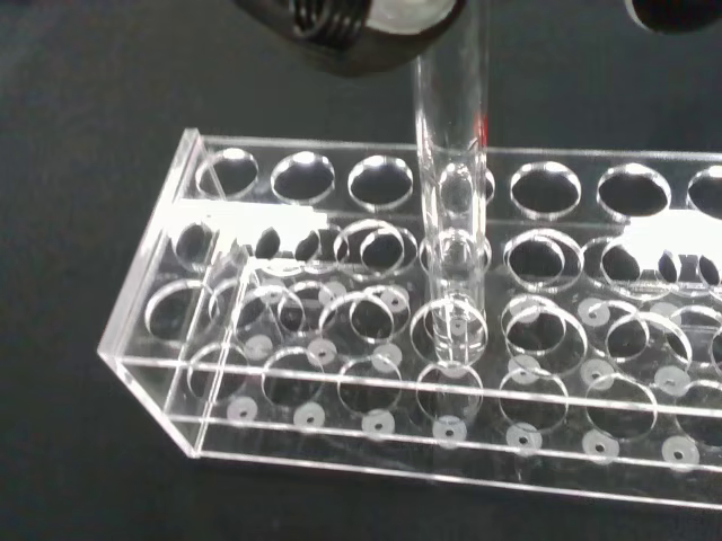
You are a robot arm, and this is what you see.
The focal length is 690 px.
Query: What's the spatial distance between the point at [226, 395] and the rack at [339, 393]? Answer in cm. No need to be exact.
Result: About 4 cm
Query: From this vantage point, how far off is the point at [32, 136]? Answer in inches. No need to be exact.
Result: About 13 in
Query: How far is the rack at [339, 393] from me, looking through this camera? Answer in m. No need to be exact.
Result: About 0.24 m
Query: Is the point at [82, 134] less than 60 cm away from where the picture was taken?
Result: Yes
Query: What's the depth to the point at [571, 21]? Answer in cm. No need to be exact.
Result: About 35 cm
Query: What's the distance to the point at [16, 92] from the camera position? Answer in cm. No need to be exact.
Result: About 36 cm
